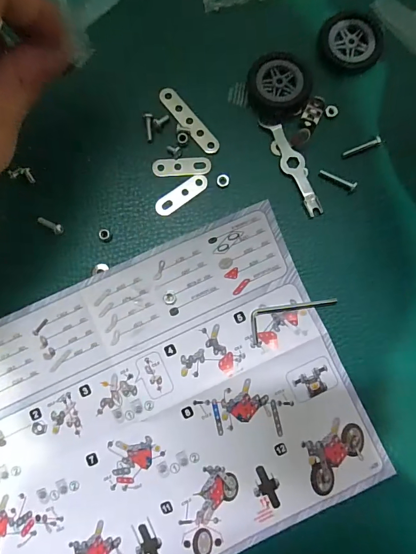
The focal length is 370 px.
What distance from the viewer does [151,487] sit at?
0.200 meters

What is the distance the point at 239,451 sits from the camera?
204 millimetres

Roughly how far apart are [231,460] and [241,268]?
10.6cm

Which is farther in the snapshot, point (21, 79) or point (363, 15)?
point (363, 15)

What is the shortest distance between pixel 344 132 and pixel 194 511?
0.760 feet

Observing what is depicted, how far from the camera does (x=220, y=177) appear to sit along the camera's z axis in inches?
8.51

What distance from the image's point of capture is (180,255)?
0.682ft

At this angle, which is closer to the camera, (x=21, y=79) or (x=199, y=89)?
(x=21, y=79)

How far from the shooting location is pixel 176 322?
209 mm

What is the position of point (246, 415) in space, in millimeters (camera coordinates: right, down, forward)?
(21, 77, 205)

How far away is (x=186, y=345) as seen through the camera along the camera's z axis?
20.9 cm

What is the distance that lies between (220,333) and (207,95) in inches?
5.58

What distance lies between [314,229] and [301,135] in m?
0.057

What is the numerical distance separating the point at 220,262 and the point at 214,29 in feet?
0.469

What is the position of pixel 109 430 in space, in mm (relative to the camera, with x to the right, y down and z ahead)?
(-54, 84, 203)

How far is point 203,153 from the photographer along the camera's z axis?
218mm

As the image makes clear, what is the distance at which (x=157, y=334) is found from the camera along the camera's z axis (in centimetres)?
20.9

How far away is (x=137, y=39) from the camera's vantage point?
21.9 centimetres

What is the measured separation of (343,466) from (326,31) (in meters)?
0.251

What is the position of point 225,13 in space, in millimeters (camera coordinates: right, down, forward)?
(11, -161, 224)
